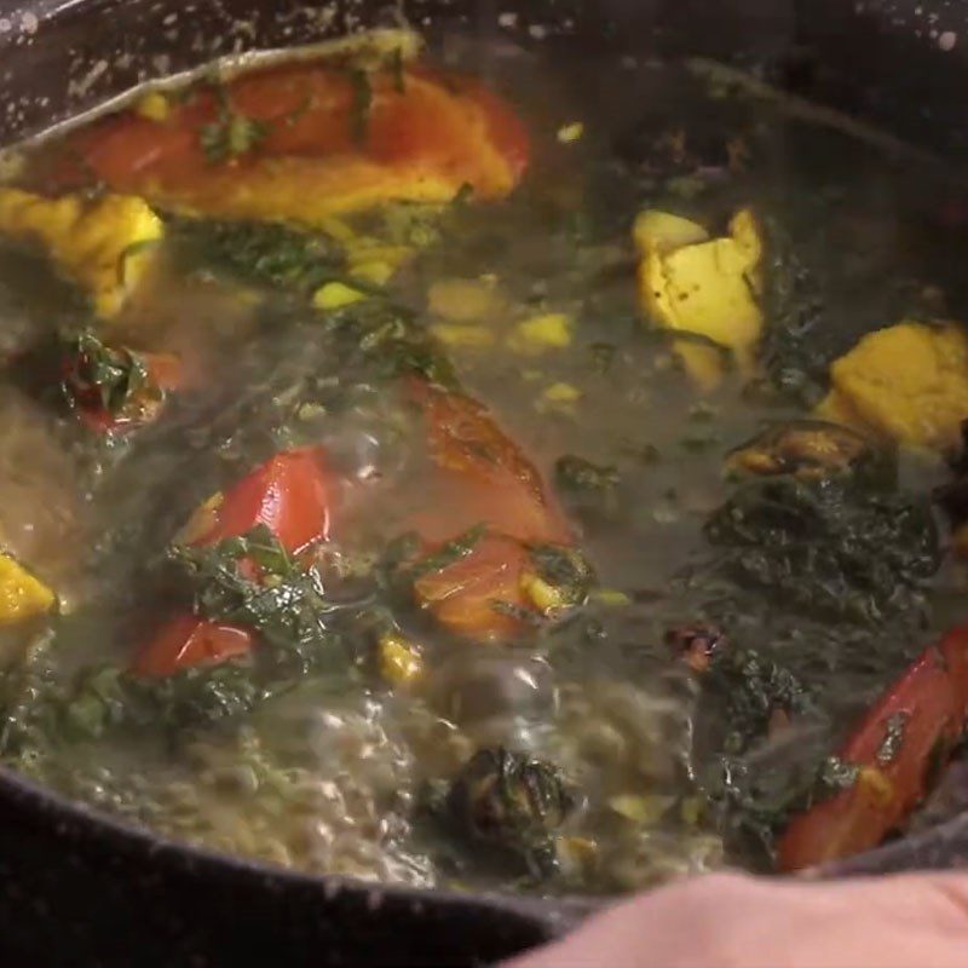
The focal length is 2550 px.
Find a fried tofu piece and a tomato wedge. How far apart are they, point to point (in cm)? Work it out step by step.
Fried tofu piece: pixel (703, 287), depth ≈ 34.3 cm
Tomato wedge: pixel (306, 145), depth ≈ 37.6 cm
Difference in the image plane ≈ 6.0 cm
Depth difference = 37.6 - 34.3 = 3.3 cm
Distance = √(difference in the image plane² + depth difference²) = √(6.0² + 3.3²) = 6.8 cm
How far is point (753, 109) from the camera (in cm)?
38.8
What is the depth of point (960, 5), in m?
0.362
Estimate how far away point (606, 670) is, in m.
0.297
